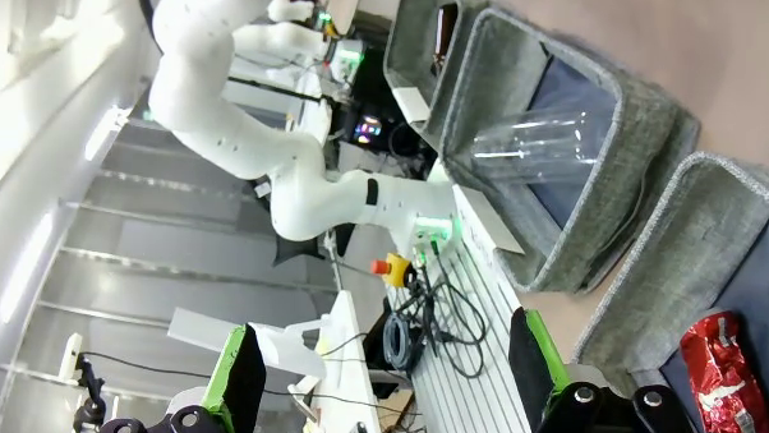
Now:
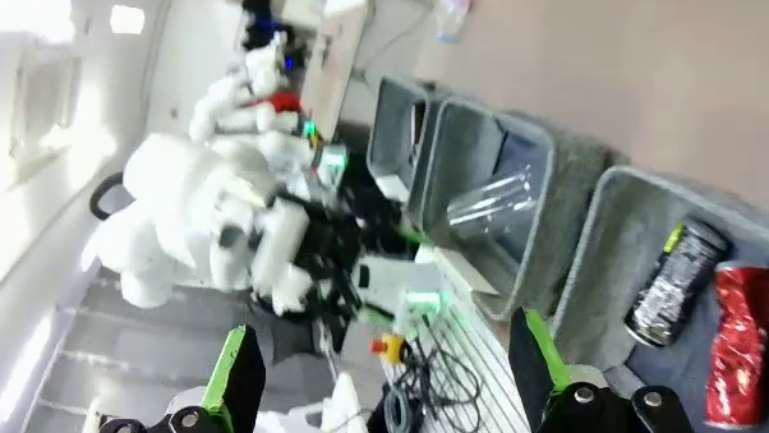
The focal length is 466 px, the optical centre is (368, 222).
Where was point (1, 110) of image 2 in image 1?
[0, 7]
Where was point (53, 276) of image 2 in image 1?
[55, 170]
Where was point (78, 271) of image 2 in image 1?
[82, 161]
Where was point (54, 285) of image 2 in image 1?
[56, 179]
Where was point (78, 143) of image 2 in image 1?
[83, 33]
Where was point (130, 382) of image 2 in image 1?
[132, 278]
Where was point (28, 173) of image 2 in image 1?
[29, 66]
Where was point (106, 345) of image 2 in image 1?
[109, 239]
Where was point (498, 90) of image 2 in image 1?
[544, 5]
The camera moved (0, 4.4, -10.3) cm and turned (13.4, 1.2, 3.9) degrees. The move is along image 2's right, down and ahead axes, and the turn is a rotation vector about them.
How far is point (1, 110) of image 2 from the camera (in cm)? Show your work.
Match in image 1: (0, 7)
Lens distortion: too large to triangulate
Depth ≈ 204.7 cm
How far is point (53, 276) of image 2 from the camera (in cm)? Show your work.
Match in image 1: (55, 170)
Lens distortion: too large to triangulate
Depth ≈ 321.9 cm
